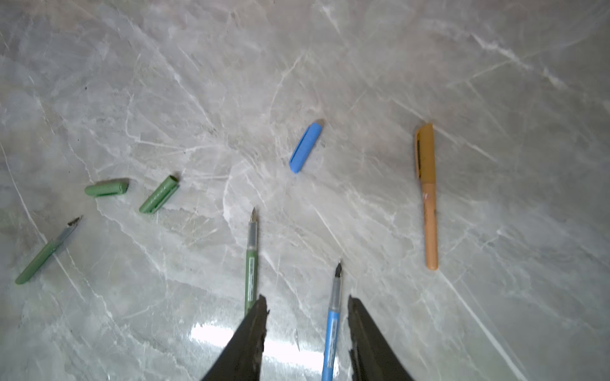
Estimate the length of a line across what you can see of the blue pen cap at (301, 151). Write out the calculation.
Physical size ≈ 5.8 cm
Opposite edges: (291, 170), (317, 123)
Size in pixels = √((317 − 291)² + (170 − 123)²) = 54 px
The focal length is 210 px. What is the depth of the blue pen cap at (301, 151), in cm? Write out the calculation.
Distance = focal length × physical size / size in pixels = 210 × 5.8 / 54 = 22.6 cm
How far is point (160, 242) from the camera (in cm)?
27.2
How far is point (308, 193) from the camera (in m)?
0.25
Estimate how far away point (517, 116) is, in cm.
21.7
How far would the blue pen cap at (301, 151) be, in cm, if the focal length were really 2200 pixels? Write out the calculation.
Distance = focal length × physical size / size in pixels = 2200 × 5.8 / 54 = 236.3 cm
